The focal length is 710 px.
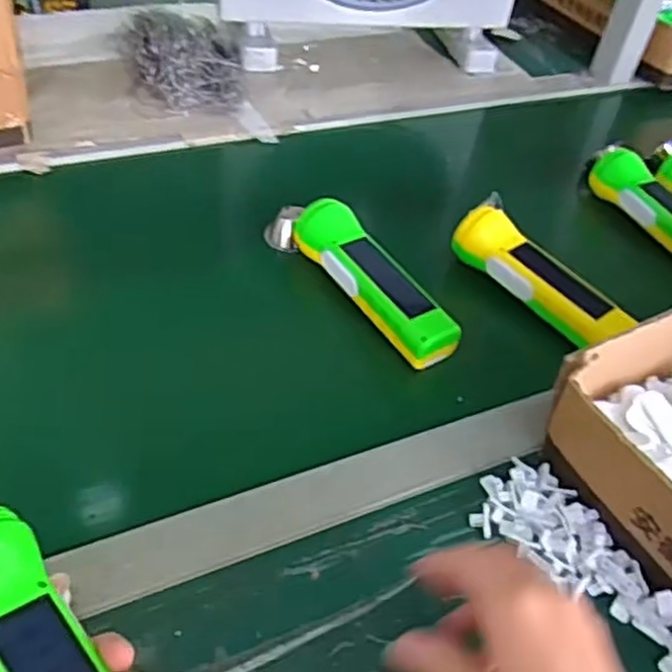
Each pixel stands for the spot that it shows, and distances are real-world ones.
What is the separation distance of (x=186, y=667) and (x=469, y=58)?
31.22 inches

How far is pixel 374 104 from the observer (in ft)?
2.63

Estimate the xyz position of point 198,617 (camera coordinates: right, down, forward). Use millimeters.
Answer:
(-73, 150, 376)

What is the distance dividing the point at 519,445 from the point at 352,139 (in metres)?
0.62

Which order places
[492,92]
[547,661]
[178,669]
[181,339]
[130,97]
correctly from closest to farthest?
1. [547,661]
2. [178,669]
3. [130,97]
4. [492,92]
5. [181,339]

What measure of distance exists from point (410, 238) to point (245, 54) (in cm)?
38.2

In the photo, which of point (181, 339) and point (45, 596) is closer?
point (45, 596)

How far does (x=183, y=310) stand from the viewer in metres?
1.03

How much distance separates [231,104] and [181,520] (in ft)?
1.61

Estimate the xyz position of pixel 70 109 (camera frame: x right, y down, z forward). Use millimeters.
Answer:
(-270, -230, 719)

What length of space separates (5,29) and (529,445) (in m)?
0.52

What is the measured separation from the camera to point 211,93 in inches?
29.75

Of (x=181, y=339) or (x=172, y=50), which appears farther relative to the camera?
(x=181, y=339)

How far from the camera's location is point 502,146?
1026 mm

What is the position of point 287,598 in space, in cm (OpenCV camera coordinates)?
(-2.7, 14.5, 39.1)

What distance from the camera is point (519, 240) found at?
1.930ft

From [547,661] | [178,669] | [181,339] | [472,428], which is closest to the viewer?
[547,661]

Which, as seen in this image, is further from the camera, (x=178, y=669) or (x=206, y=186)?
(x=206, y=186)

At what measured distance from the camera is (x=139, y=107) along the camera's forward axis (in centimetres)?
74.2

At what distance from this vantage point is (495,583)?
0.32 metres

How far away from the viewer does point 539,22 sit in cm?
104.6

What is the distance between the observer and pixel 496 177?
105.2 cm

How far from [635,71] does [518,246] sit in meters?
0.48
